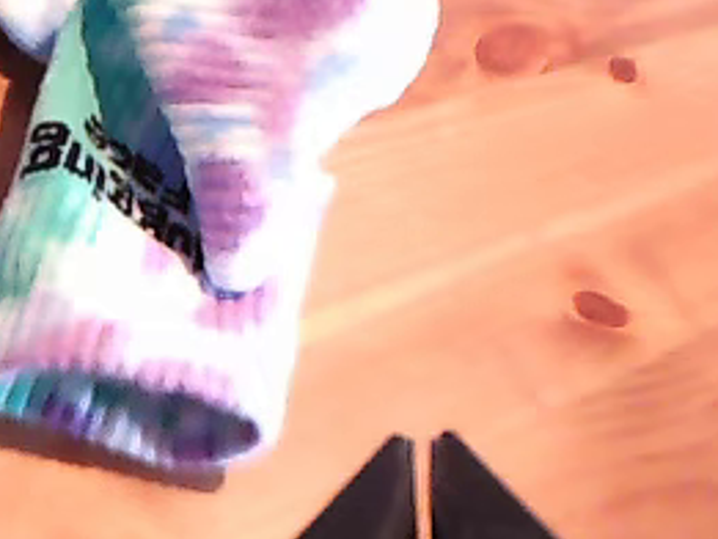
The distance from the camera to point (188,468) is 10.1in.
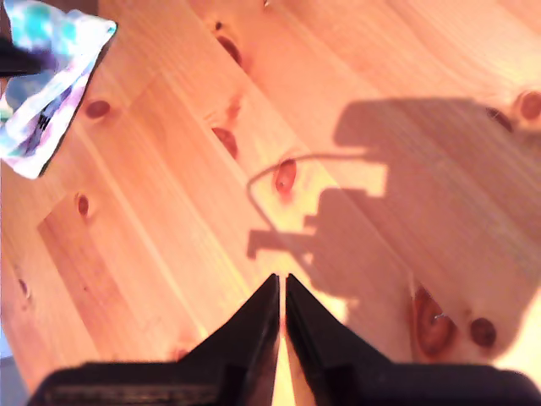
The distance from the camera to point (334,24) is 10.6in.
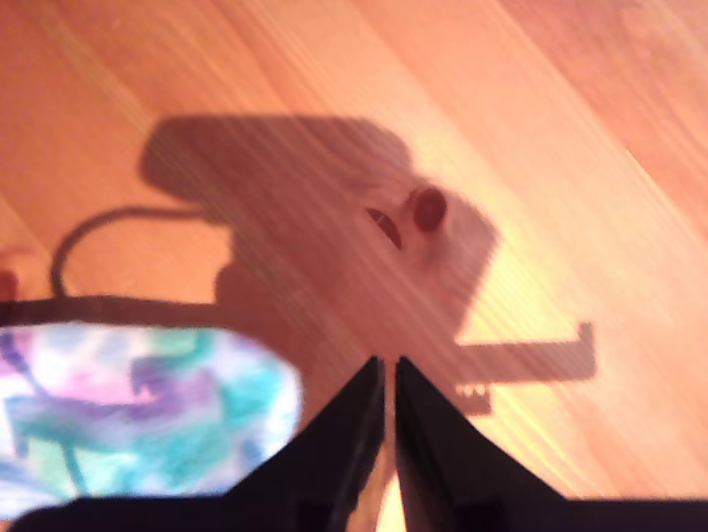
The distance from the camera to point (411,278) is 8.6in.
